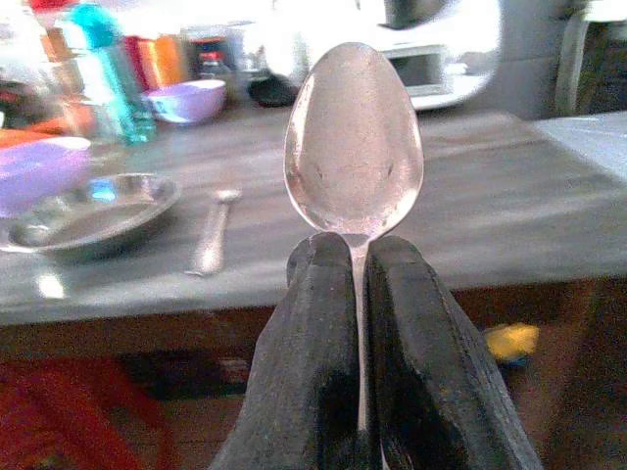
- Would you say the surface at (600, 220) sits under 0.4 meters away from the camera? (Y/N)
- Y
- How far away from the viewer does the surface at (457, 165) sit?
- 0.419 meters
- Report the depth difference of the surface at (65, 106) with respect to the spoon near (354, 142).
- 0.437 meters
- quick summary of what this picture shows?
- A dark two-fingered gripper holds a metal spoon upright in front of a blurry grey counter with a silver dish, another utensil, purple bowls and a teal bottle on it.
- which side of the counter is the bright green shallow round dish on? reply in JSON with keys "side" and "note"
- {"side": "left", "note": "the shallow round dish is silver metal, not bright green"}
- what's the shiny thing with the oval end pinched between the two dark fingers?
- It's a metal spoon, held upright with its bowl at the top.
